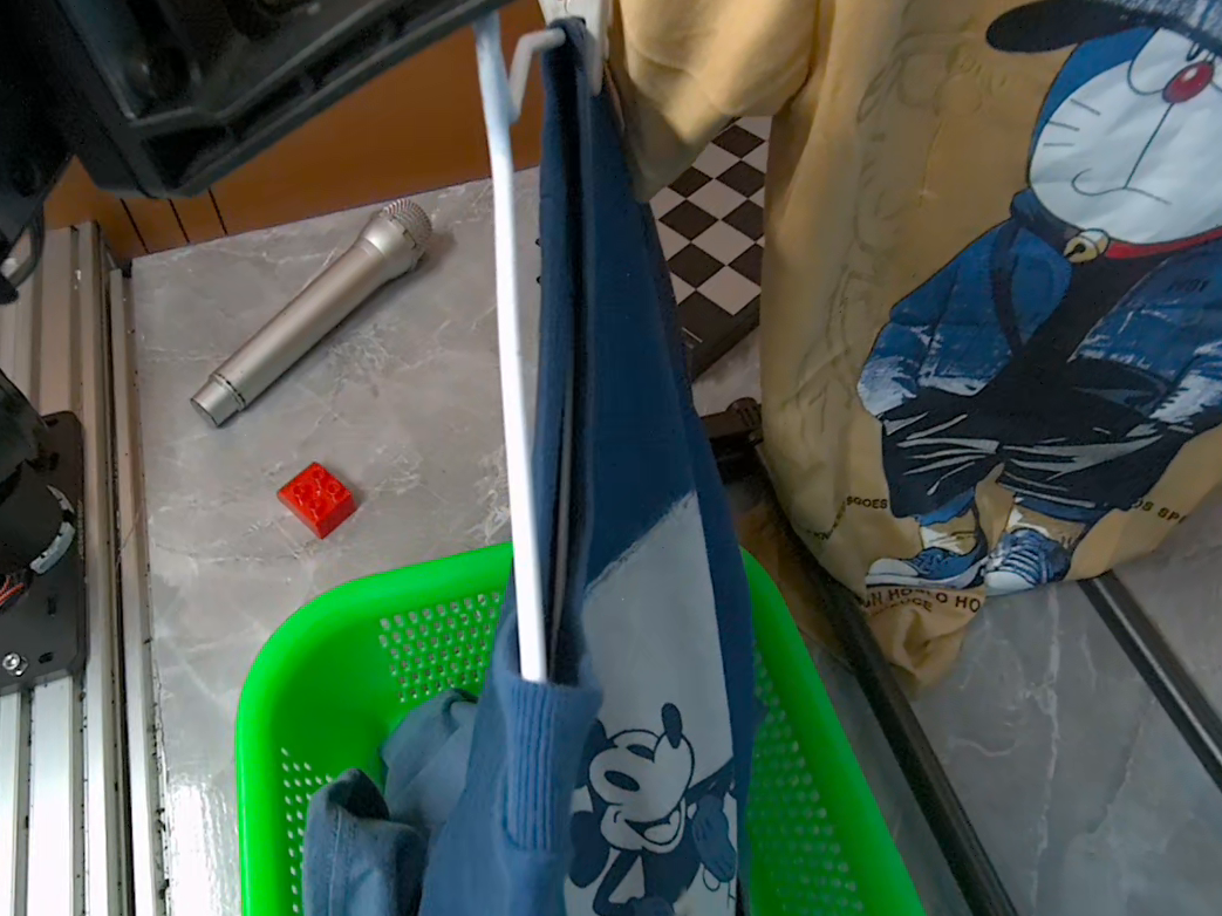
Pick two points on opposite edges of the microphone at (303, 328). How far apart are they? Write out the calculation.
Actual size ≈ 22.7 cm
Edge pixels: (210, 420), (423, 211)
Apparent size = √((423 − 210)² + (420 − 211)²) = 298 px
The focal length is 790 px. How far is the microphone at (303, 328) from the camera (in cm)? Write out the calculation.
Depth = focal length × actual size ÷ apparent size = 790 × 22.7 ÷ 298 = 60.2 cm
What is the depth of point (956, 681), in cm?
46.8
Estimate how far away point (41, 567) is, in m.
0.503
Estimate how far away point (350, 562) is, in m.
0.516
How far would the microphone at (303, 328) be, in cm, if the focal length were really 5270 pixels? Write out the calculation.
Depth = focal length × actual size ÷ apparent size = 5270 × 22.7 ÷ 298 = 401.4 cm
